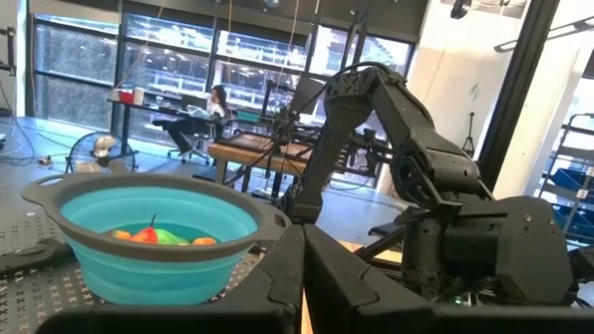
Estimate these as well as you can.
Hey, is the bowl located at [137, 273] within 400mm of your fingertips right now? True or false?
Answer: true
i need the depth for the perforated grey metal stand located at [6, 305]
Report lengths in millimeters. Leave out the unit.
Answer: 255
Give me the side offset to the perforated grey metal stand located at [6, 305], measured from the fingertips. Report lengths in millimeters. Leave out the unit. Use signs: + is left.
Answer: 227
Am I supposed to move up or down in my camera frame to point at the perforated grey metal stand located at [6, 305]?
Answer: down
